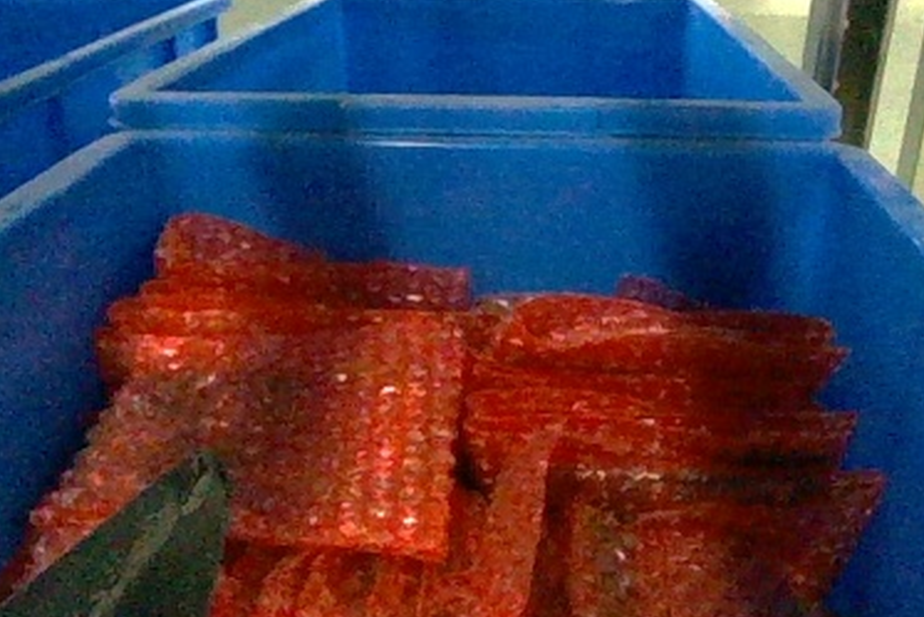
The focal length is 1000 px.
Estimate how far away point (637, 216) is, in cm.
47.5
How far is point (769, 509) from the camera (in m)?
0.364
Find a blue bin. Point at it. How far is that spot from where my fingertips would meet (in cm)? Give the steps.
Where the fingertips would meet: at (616, 484), depth ≈ 10.1 cm
Blue bin: at (310, 70), depth ≈ 77.9 cm
Ahead = object depth − fingertip depth = 77.9 − 10.1 = 67.8 cm
Right of the fingertips ≈ -17.8 cm
Down from the fingertips ≈ -17.0 cm
Straight-line distance = √(ahead² + right² + down²) = √(67.8² + (-17.8)² + (-17.0)²) = 72.1 cm
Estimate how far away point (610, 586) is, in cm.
32.0
